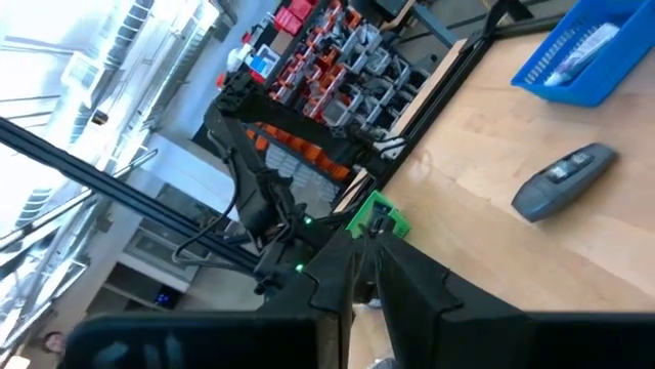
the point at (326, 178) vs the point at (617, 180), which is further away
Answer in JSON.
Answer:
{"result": "point at (326, 178)"}
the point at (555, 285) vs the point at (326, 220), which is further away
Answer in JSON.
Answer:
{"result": "point at (326, 220)"}
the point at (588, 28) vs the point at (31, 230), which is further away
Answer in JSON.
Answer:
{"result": "point at (31, 230)"}
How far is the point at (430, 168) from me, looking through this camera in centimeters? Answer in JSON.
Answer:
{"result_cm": 64.7}
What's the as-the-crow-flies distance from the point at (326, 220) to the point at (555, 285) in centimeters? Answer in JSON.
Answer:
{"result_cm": 50.8}
